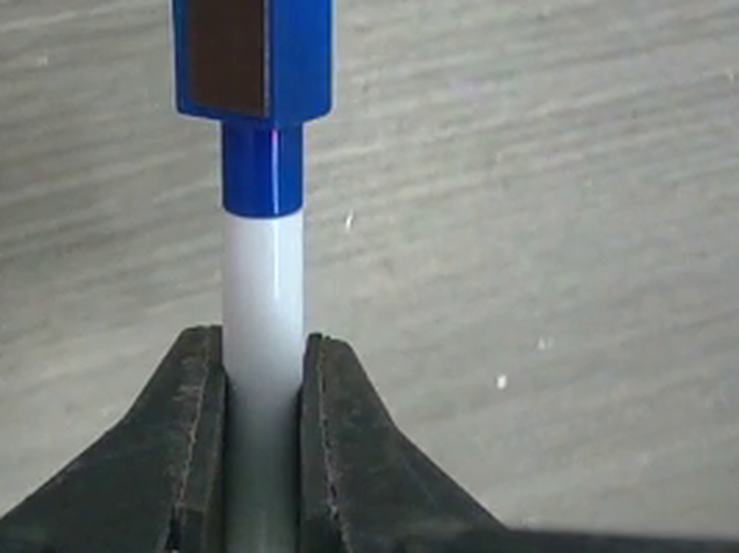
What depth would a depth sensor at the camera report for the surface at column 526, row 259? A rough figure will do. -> 9 inches
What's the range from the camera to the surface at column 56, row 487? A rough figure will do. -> 4 inches
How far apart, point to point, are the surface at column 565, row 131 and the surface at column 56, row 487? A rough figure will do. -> 6 inches
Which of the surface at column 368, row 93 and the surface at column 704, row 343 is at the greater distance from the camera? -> The surface at column 704, row 343
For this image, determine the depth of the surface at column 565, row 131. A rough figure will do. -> 9 inches
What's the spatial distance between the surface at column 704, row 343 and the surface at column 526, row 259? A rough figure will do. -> 2 inches
